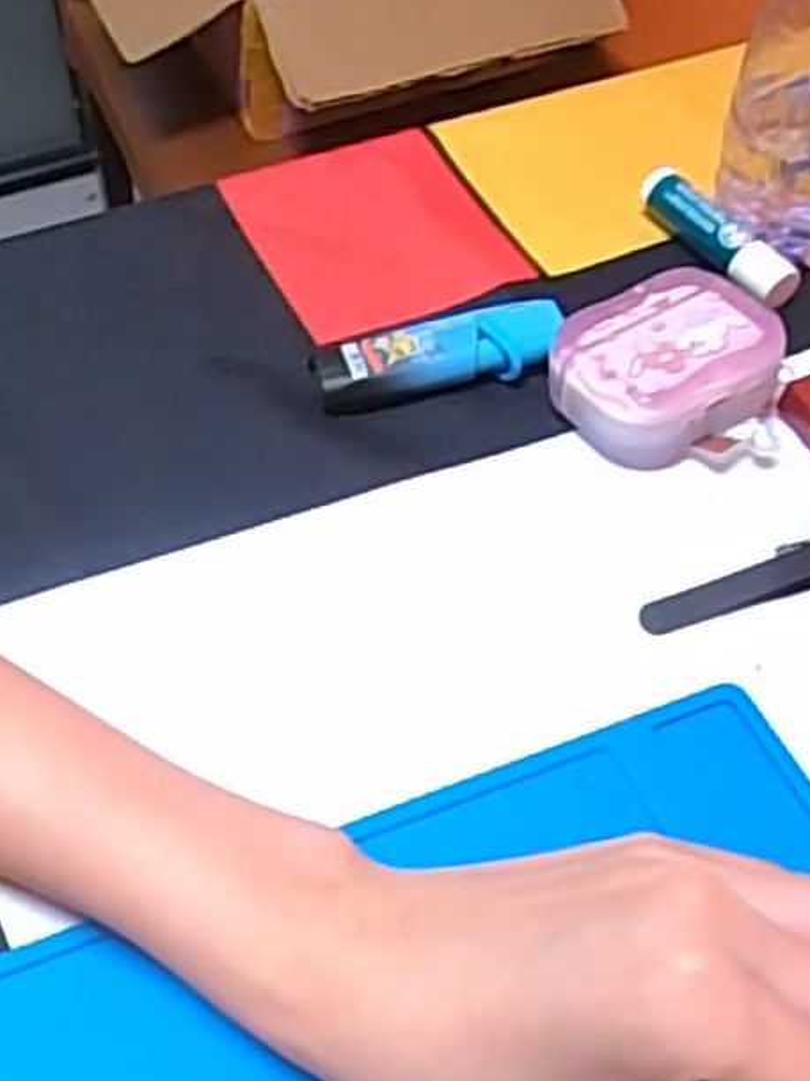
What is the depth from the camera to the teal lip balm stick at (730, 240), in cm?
41.9
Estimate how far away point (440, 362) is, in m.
0.383
